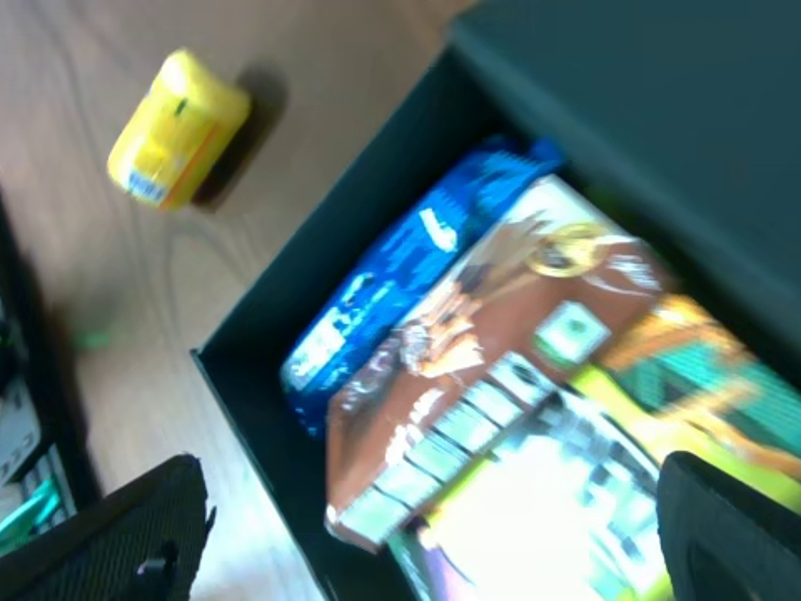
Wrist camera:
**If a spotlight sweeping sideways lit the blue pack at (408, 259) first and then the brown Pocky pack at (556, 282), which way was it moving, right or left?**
Right.

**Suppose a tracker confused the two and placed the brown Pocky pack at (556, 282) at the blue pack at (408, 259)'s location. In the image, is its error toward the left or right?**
Left.

